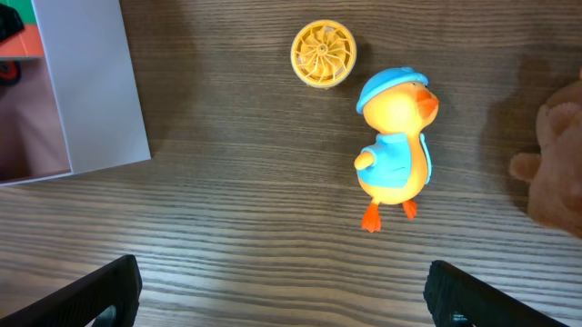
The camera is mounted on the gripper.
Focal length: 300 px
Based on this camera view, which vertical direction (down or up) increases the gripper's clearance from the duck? down
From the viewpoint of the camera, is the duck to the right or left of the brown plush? left
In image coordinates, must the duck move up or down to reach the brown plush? down
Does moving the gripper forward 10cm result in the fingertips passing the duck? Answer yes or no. No
